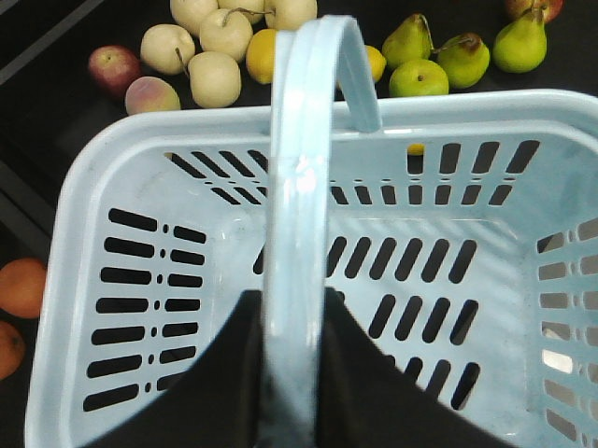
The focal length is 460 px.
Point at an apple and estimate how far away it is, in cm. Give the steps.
Position in the image: (113, 65)
Edges: (98, 86), (128, 49)
Size in the image = sqrt((128 - 98)^2 + (86 - 49)^2) = 48 px
Real size ≈ 7.0 cm
Depth = focal length * real size / size in the image = 460 * 7.0 / 48 = 67.1 cm
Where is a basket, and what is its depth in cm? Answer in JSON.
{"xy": [458, 249], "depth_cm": 32.7}
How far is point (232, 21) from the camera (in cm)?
67.7
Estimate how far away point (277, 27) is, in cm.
66.4
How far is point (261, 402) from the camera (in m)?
0.099
